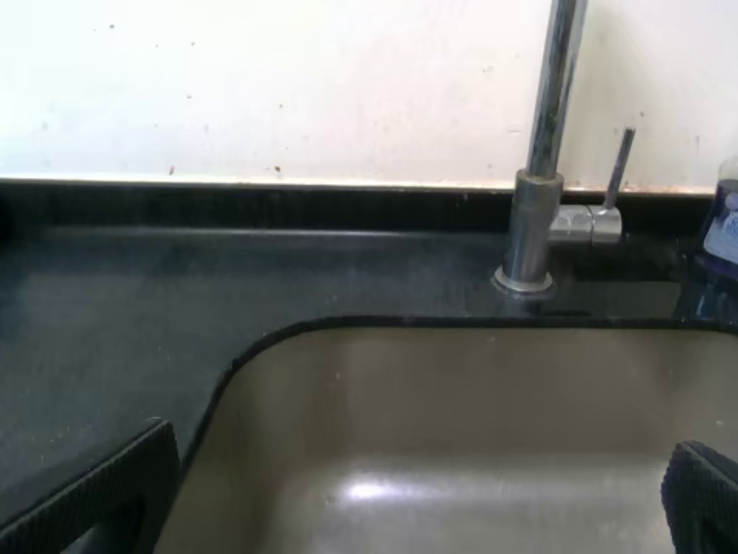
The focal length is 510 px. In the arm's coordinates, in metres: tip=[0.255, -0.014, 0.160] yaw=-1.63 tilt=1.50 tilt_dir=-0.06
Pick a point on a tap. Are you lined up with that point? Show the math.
Tap: pixel (546, 139)
Going straight down, the gripper lands: below the picture
Offset right in the picture ≈ 0.086 m
Offset up in the picture ≈ 0.302 m
Picture right, in the arm's axes = (cos(yaw), sin(yaw)) = (cos(-1.63), sin(-1.63)) = (-0.059, -0.998)
Picture up, in the arm's axes = (-sin(yaw), cos(yaw)) = (0.998, -0.059)
Move = offset right × picture right + offset up × picture up = 0.086 × (-0.059, -0.998) + 0.302 × (0.998, -0.059) = (0.296, -0.104) m
Target = tip + move = (0.255, -0.014) + (0.296, -0.104) = (0.551, -0.118) m
Distance to move = √(0.296² + (-0.104)²) = 0.314 m
Lined up (within 0.02 m)? 0.314 ≥ 0.02, so no
